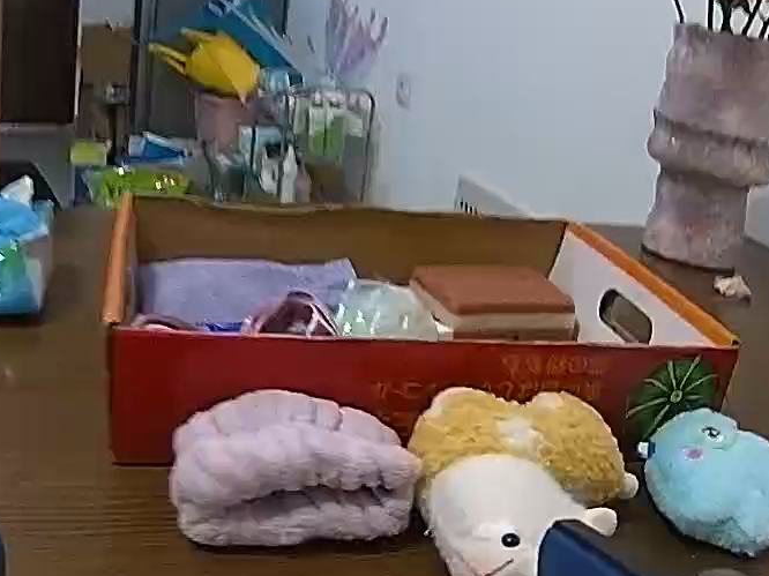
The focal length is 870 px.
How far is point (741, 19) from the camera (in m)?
0.70
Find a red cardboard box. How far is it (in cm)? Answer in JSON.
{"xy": [221, 365], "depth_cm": 37.2}
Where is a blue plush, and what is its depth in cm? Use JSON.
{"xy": [724, 477], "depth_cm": 36.2}
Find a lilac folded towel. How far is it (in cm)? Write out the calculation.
Pixel: (291, 483)
Edges: (170, 469), (419, 469)
Apparent span = 419 - 170 = 249 px
Physical span ≈ 10.0 cm
Depth = focal length · physical span / apparent span = 870 · 10.0 / 249 = 34.9 cm
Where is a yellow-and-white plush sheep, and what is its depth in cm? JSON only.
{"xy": [510, 494], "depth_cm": 31.2}
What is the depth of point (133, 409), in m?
0.38
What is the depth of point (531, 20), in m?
1.50
